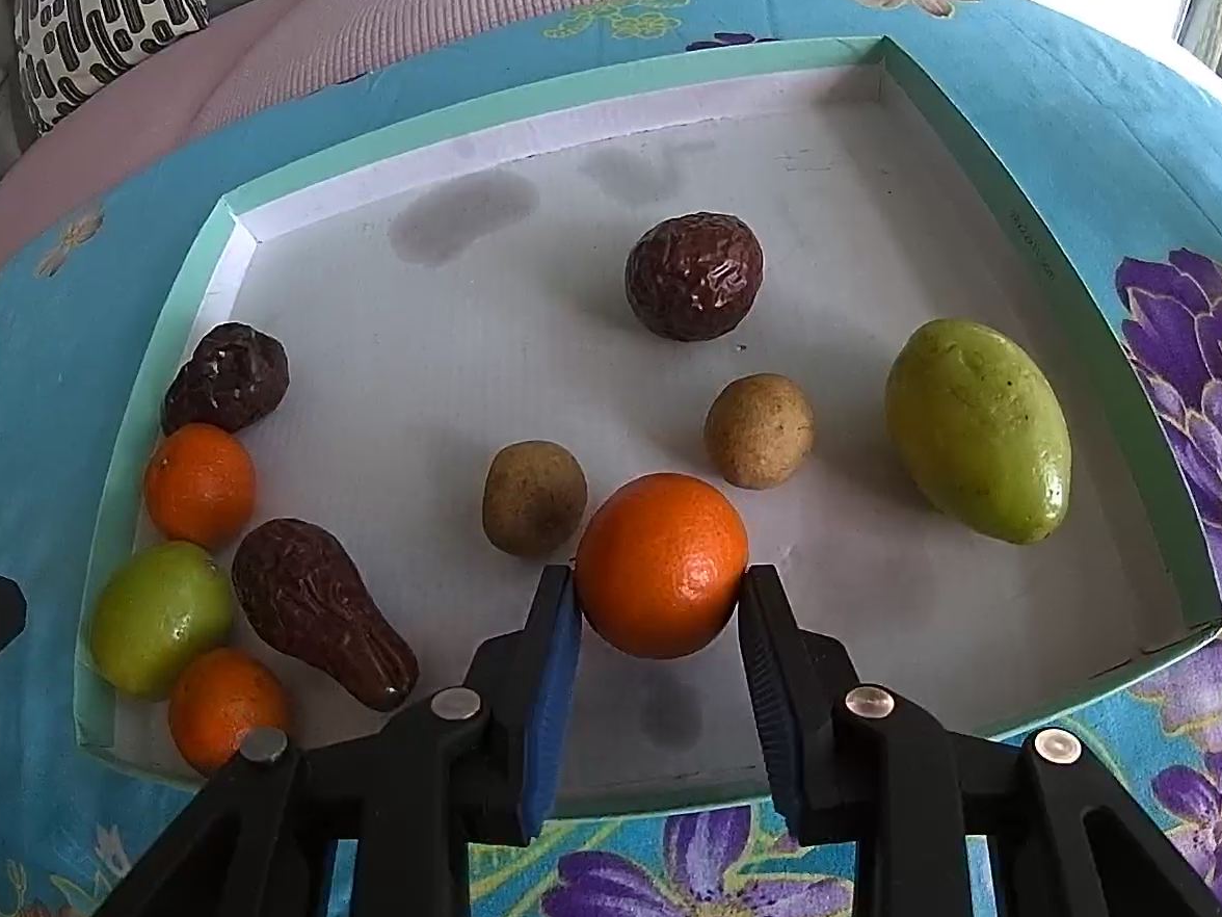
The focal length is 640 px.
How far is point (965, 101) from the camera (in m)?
0.226
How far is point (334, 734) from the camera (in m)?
0.134
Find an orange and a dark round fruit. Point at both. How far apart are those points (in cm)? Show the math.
Orange: at (664, 552), depth ≈ 10.8 cm
Dark round fruit: at (698, 266), depth ≈ 15.3 cm
Offset across the image ≈ 6.1 cm
Depth offset = 15.3 - 10.8 = 4.5 cm
Total distance = √(offset across the image² + depth offset²) = √(6.1² + 4.5²) = 7.6 cm
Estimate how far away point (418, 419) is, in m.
0.179
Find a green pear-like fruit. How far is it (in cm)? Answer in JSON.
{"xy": [976, 421], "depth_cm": 11.6}
